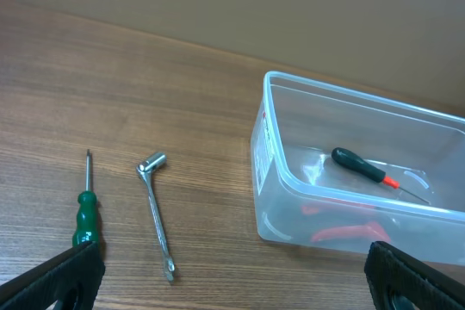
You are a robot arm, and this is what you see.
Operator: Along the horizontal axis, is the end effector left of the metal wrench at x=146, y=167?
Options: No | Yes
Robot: No
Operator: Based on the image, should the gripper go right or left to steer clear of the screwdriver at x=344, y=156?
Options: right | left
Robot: left
